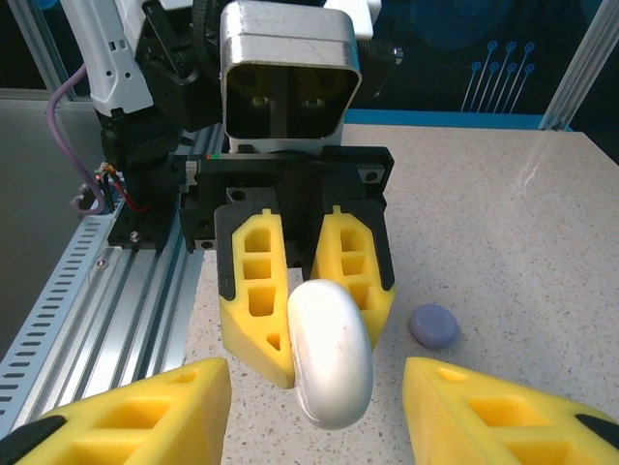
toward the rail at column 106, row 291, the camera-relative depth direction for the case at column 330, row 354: farther
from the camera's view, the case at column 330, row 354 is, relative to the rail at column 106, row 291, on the right.
